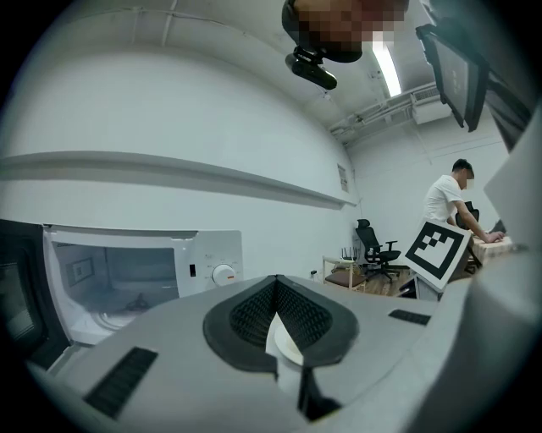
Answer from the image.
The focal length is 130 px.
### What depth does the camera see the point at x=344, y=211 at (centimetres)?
~230.1 centimetres

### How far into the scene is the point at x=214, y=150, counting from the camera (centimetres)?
~81.9 centimetres

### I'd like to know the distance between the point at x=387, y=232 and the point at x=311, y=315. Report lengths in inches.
~120.9 inches

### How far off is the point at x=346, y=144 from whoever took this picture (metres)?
~2.645 metres

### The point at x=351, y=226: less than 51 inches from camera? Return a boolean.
false

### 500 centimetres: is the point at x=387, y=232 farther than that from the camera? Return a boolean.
false

